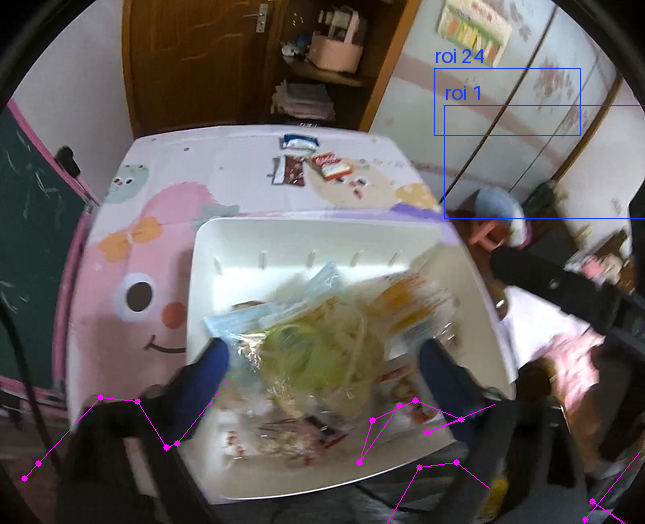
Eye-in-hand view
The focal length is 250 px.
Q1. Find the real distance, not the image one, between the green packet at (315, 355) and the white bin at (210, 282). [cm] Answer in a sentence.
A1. The green packet at (315, 355) and the white bin at (210, 282) sit about 14.0 cm from each other.

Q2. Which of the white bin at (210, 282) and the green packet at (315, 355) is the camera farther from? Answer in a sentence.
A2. Of the white bin at (210, 282) and the green packet at (315, 355), the camera is farther from the white bin.

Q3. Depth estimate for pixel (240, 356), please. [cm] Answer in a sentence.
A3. As far as I can tell, pixel (240, 356) is 19.8 cm from the camera.

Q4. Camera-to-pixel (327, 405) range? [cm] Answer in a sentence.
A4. From the viewpoint of this photo, pixel (327, 405) is 18.4 cm away.

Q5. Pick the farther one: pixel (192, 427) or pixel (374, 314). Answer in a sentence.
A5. Between pixel (192, 427) and pixel (374, 314), the greater distance from the camera belongs to pixel (374, 314).

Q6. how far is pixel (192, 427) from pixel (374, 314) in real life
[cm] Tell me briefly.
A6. distance from pixel (374, 314) to pixel (192, 427) is roughly 20.5 cm

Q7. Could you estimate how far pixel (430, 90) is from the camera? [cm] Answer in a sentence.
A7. In this image, the depth of pixel (430, 90) is roughly 77.4 cm.

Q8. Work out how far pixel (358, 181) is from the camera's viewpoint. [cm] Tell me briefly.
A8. The distance between the lens and pixel (358, 181) is 44.4 cm.

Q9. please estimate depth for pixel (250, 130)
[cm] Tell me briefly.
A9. From the lens, pixel (250, 130) is about 47.1 cm away.

